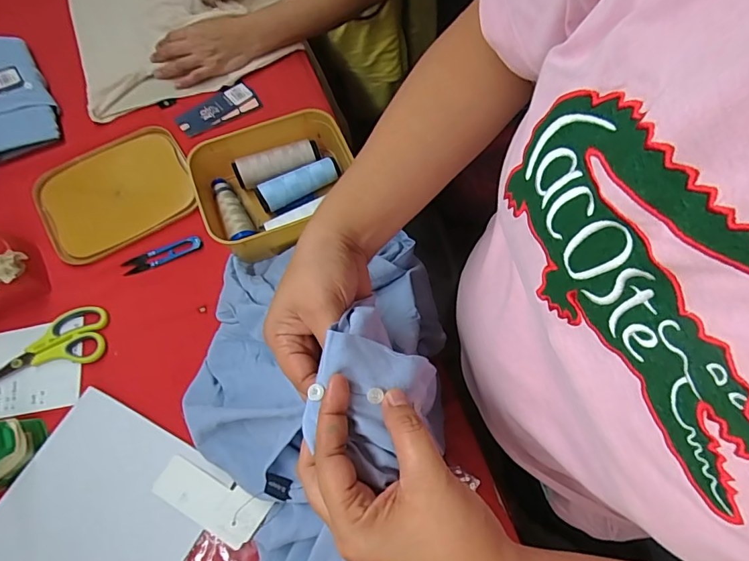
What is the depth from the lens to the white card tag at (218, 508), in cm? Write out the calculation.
Edge pixels: (163, 470), (256, 531)
Real span across the line of sight ~ 12.2 cm
Apparent span = sqrt((256 - 163)**2 + (531 - 470)**2) = 111 px
Focal length ~ 450 px
Distance from the camera = focal length * real span / apparent span = 450 * 12.2 / 111 = 49.5 cm
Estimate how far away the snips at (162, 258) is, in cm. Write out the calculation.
Edge pixels: (123, 270), (202, 241)
Real span across the line of sight ~ 11.0 cm
Apparent span = sqrt((202 - 123)**2 + (270 - 241)**2) = 84 px
Distance from the camera = focal length * real span / apparent span = 450 * 11.0 / 84 = 58.9 cm
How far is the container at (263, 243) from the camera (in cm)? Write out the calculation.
Edge pixels: (198, 208), (352, 156)
Real span across the line of sight ~ 21.4 cm
Apparent span = sqrt((352 - 198)**2 + (208 - 156)**2) = 163 px
Distance from the camera = focal length * real span / apparent span = 450 * 21.4 / 163 = 59.1 cm
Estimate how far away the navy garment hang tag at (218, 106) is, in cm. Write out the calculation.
Edge pixels: (178, 128), (255, 93)
Real span across the line of sight ~ 12.5 cm
Apparent span = sqrt((255 - 178)**2 + (128 - 93)**2) = 85 px
Distance from the camera = focal length * real span / apparent span = 450 * 12.5 / 85 = 66.2 cm
